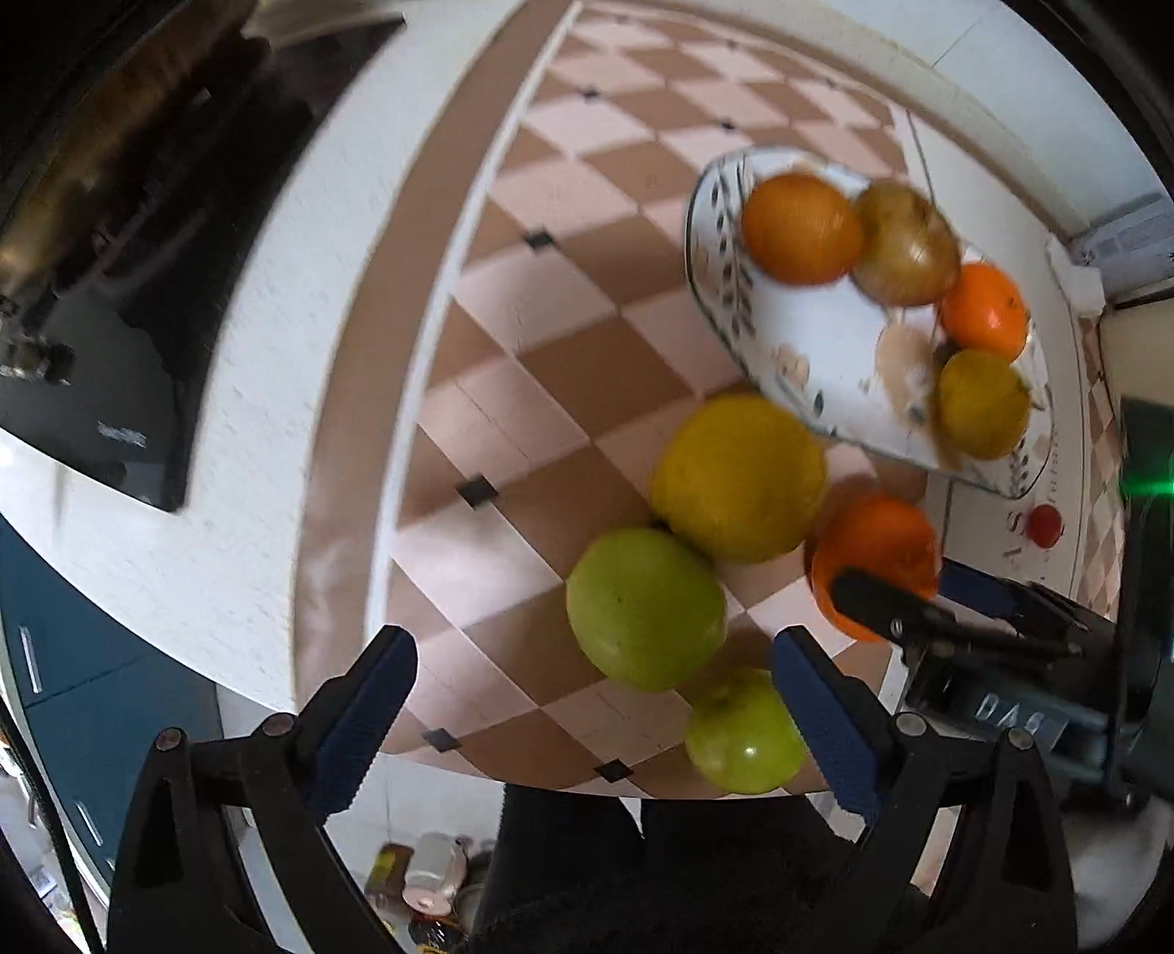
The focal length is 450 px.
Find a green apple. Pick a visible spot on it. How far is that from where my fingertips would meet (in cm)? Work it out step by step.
Where the fingertips would meet: at (590, 617), depth ≈ 13.1 cm
Green apple: at (646, 604), depth ≈ 14.1 cm
Forward = object depth - fingertip depth = 14.1 - 13.1 = 1.0 cm
Right of the fingertips ≈ 1.8 cm
Down from the fingertips ≈ -0.1 cm
Straight-line distance = √(forward² + right² + down²) = √(1.0² + 1.8² + (-0.1)²) = 2.1 cm
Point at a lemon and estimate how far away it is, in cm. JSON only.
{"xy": [739, 475], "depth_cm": 13.5}
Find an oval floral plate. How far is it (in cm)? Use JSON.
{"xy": [853, 365], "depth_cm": 18.8}
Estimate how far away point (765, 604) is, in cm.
19.4
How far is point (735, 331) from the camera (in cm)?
17.3
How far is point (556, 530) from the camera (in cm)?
18.8
